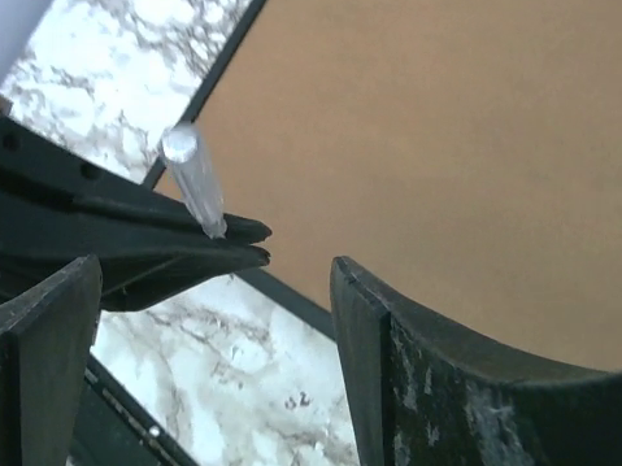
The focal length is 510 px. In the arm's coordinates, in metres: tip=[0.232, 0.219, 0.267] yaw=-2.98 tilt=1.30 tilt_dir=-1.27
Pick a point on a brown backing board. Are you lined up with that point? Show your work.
Brown backing board: pixel (427, 113)
Where the gripper would land if it went straight down: (397, 351)
Error right in the image ≈ 0.048 m
Error up in the image ≈ 0.174 m
Image right, in the arm's axes = (cos(yaw), sin(yaw)) = (cos(-2.98), sin(-2.98)) = (-0.987, -0.161)
Image up, in the arm's axes = (-sin(yaw), cos(yaw)) = (0.161, -0.987)
Move = error right * image right + error up * image up = 0.048 * (-0.987, -0.161) + 0.174 * (0.161, -0.987) = (-0.019, -0.179) m
New position = tip + move = (0.232, 0.219) + (-0.019, -0.179) = (0.213, 0.040) m
Distance to move = sqrt((-0.019)^2 + (-0.179)^2) = 0.180 m
Lined up (within 0.02 m)? 0.180 >= 0.02, so no
